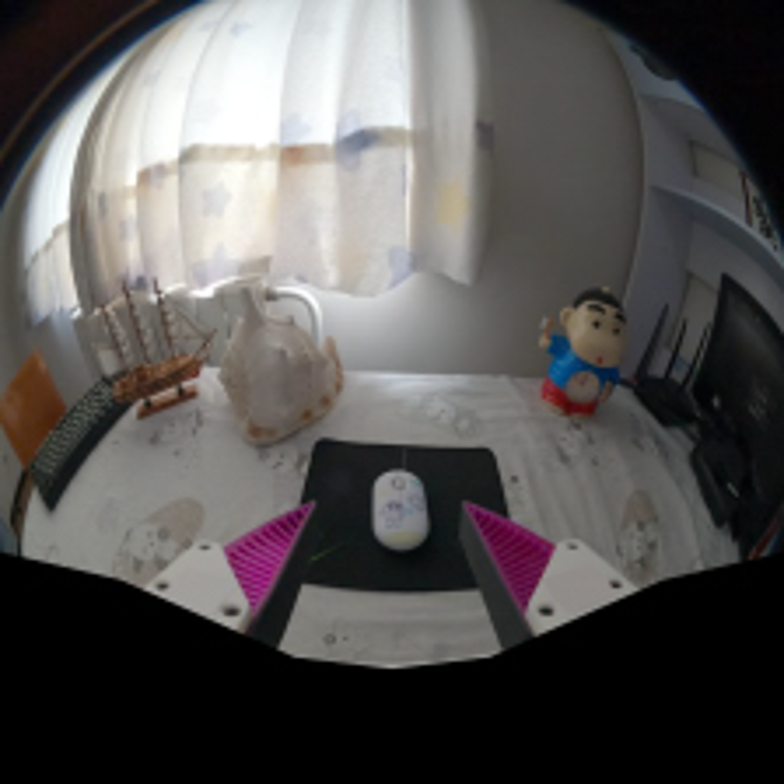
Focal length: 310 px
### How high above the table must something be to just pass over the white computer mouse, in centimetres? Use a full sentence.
The top of the white computer mouse is 2.9 centimeters above the table.

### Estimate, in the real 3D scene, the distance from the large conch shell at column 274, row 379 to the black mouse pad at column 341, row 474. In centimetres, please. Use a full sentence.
The actual distance between the large conch shell at column 274, row 379 and the black mouse pad at column 341, row 474 is close to 14.5 centimeters.

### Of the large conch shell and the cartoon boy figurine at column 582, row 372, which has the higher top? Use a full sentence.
The one that's taller is the cartoon boy figurine.

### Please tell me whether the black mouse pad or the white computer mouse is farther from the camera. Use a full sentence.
As for the black mouse pad and the white computer mouse, the farther away is the black mouse pad.

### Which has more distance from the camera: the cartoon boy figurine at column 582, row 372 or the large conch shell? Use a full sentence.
From the camera's viewpoint, the farther of the large conch shell and the cartoon boy figurine at column 582, row 372 is the cartoon boy figurine.

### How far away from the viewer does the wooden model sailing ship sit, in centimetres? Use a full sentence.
Relative to the camera, the wooden model sailing ship sits at a depth of 38.3 centimeters.

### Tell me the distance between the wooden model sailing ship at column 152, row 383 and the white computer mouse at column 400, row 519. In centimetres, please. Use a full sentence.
The segment joining the wooden model sailing ship at column 152, row 383 and the white computer mouse at column 400, row 519 has a length of 43.5 centimeters.

